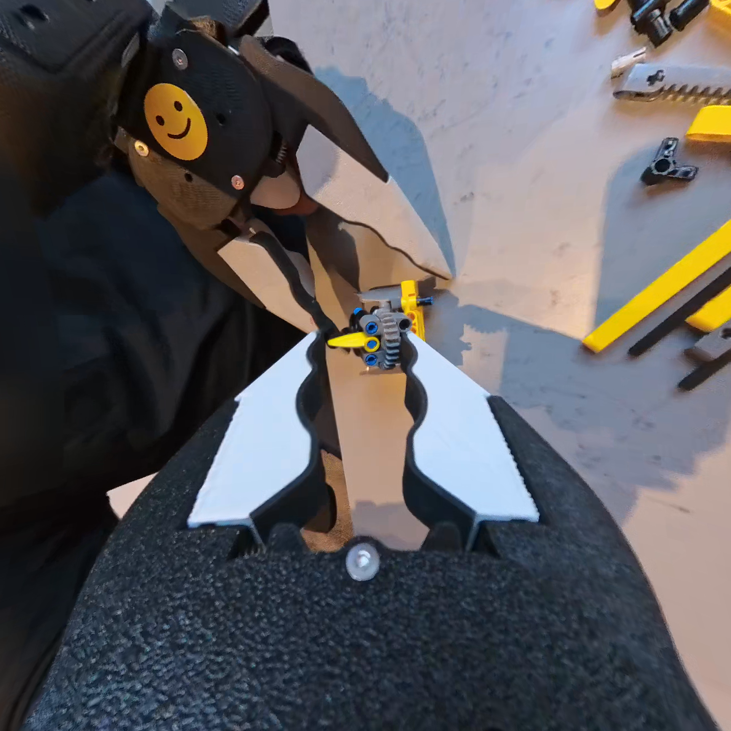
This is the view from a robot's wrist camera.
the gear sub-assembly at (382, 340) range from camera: 5.5 in
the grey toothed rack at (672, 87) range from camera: 4.3 in
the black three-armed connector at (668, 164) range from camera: 4.5 in
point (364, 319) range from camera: 5.4 in
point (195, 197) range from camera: 5.8 in
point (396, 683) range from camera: 1.6 in
